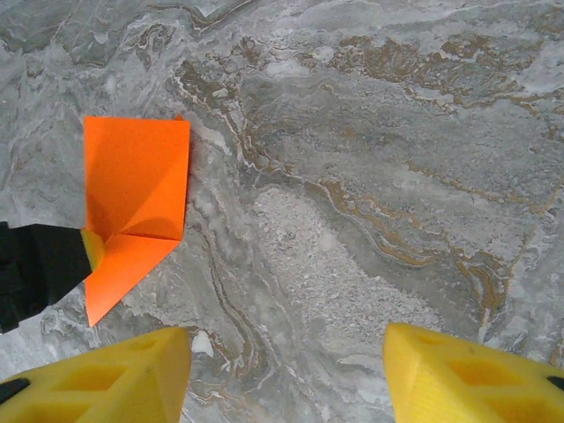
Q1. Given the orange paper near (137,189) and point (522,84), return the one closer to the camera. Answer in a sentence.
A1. That would be point (522,84).

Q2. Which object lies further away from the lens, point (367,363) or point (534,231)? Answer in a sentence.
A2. Point (367,363) is the farther one.

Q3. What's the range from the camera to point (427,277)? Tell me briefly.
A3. Roughly 19.5 cm.

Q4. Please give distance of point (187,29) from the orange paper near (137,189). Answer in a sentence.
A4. I'd say 15.9 cm.

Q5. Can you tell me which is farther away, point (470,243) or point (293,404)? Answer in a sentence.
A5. I think point (293,404).

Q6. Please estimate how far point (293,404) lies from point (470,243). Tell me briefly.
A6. About 14.8 cm, straight-line.

